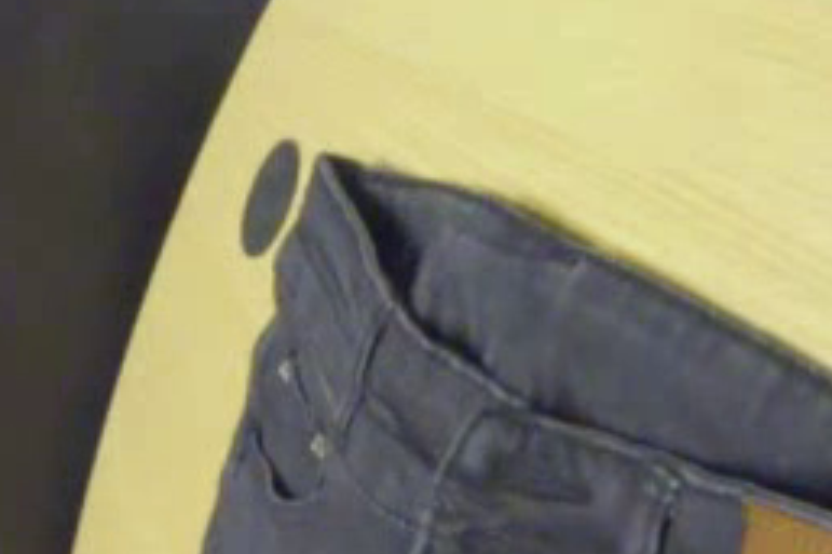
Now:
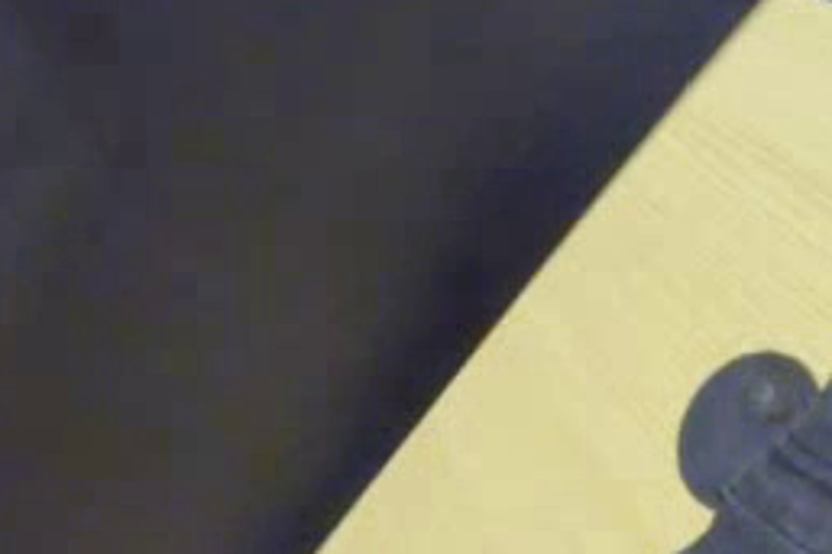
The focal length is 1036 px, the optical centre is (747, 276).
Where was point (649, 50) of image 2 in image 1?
out of view
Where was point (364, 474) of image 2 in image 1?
[127, 354]
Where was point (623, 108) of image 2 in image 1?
[231, 32]
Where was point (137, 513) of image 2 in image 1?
out of view
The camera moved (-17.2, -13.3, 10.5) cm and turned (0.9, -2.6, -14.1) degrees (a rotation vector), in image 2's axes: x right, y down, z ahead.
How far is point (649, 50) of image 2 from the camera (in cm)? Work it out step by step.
Same point in image 1: out of view, so can't triangulate
Depth ≈ 42.6 cm
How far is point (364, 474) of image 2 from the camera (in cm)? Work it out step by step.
Same point in image 1: (127, 354)
Lens distortion: too large to triangulate
Depth ≈ 45.5 cm
